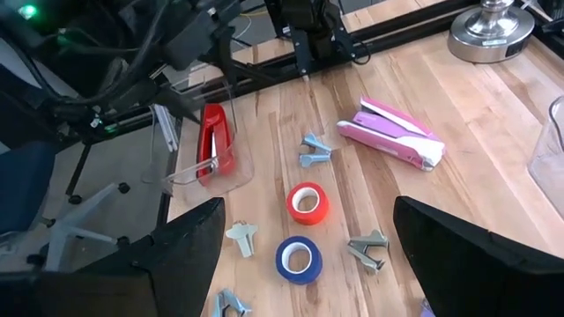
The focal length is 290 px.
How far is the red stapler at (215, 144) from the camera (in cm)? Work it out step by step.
Actual size ≈ 6.2 cm
Opposite edges: (198, 144), (231, 144)
Size in pixels = 231 − 198 = 33 px
Distance = focal length × actual size ÷ size in pixels = 290 × 6.2 ÷ 33 = 54.5 cm
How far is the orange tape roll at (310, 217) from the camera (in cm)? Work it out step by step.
Actual size ≈ 6.6 cm
Opposite edges: (293, 188), (322, 218)
Size in pixels = √((322 − 293)² + (218 − 188)²) = 42 px
Distance = focal length × actual size ÷ size in pixels = 290 × 6.6 ÷ 42 = 45.6 cm
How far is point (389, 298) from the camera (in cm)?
35.4
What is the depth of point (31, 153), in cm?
133.8
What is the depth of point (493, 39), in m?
0.499
